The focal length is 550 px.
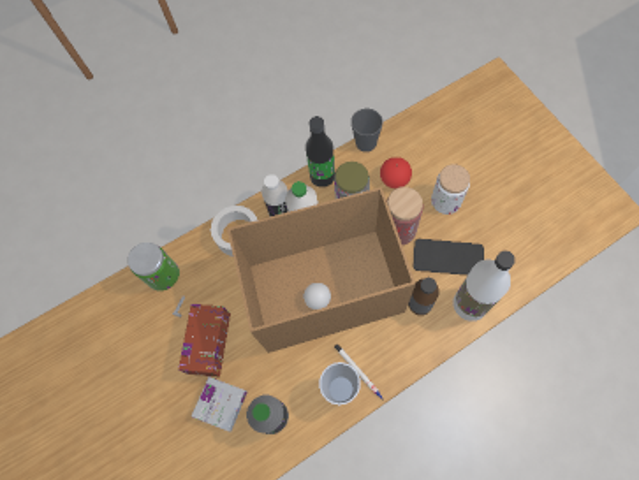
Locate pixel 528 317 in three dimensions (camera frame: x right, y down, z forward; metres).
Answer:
(0.688, 0.254, 1.775)

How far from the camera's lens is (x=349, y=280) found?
1.21 metres

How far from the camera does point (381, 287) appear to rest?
119.9 centimetres

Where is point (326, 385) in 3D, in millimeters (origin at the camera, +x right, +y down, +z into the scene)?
(15, 286, 1095)

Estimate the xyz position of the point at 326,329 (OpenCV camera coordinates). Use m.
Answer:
(0.015, 0.180, 1.116)

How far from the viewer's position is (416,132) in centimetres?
133.5

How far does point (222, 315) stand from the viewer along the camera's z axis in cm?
113.6

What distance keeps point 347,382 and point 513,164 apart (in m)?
0.64

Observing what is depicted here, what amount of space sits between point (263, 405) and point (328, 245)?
15.39 inches

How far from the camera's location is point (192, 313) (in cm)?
113.6

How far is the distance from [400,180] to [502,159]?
273mm

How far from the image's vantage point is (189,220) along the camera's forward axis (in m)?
1.97

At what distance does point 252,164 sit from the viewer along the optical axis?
2.04 metres

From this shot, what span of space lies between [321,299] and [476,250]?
0.36 metres

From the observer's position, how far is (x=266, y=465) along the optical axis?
1.09 meters

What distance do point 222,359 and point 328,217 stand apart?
370 mm

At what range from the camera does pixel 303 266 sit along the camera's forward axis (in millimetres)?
1227
